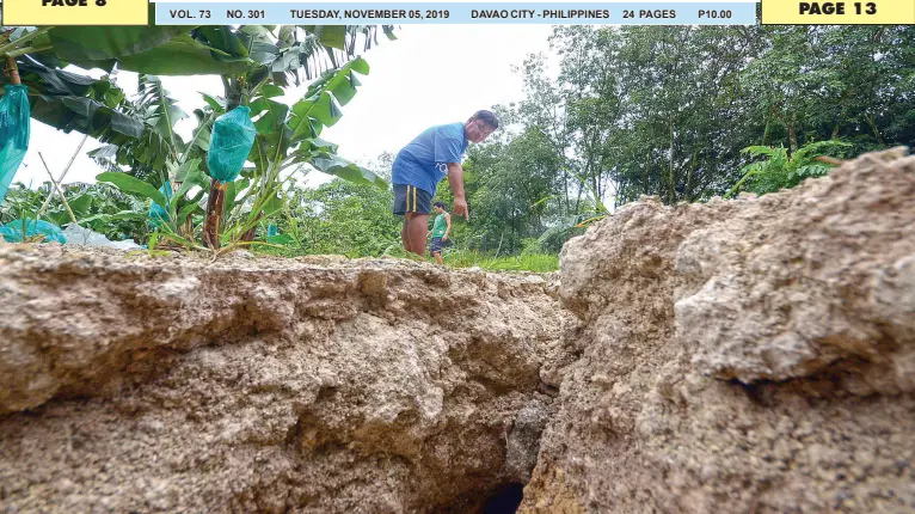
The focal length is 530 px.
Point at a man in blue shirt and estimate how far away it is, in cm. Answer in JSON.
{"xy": [433, 171], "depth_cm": 437.5}
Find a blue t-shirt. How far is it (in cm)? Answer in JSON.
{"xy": [429, 157], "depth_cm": 433.3}
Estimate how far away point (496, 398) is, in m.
2.321
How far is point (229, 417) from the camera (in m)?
1.786
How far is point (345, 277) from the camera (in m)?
2.065
